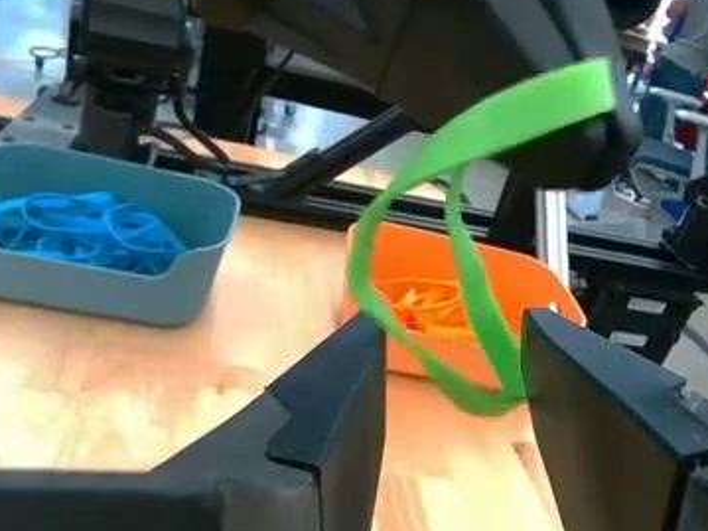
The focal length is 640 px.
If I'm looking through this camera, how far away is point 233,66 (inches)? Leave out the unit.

31.9

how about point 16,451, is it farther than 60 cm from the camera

No

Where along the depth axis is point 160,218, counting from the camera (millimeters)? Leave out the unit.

437

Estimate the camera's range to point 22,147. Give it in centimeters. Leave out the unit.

41.1

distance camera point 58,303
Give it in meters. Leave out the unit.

0.370

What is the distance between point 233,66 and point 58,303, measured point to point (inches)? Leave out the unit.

20.4

